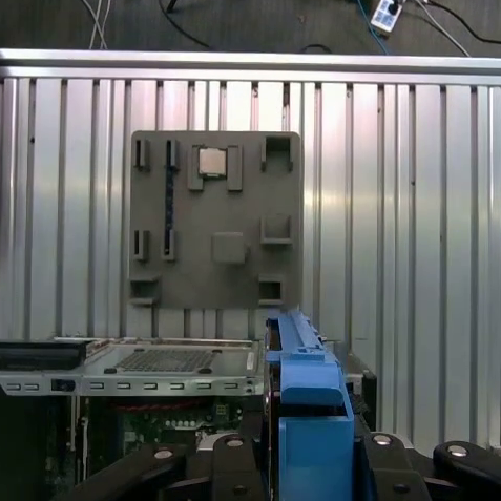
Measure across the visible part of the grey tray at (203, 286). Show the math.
True size ≈ 21.9 cm
Opposite edges: (214, 131), (214, 310)
Apparent size = 310 − 131 = 179 px
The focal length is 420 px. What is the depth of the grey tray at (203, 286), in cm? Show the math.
Depth = focal length × true size / apparent size = 420 × 21.9 / 179 = 51.4 cm
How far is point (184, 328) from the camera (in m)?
0.516
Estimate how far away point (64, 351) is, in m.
0.370
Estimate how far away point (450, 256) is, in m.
0.523
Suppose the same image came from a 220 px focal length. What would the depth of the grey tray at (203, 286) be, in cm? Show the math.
Depth = focal length × true size / apparent size = 220 × 21.9 / 179 = 26.9 cm
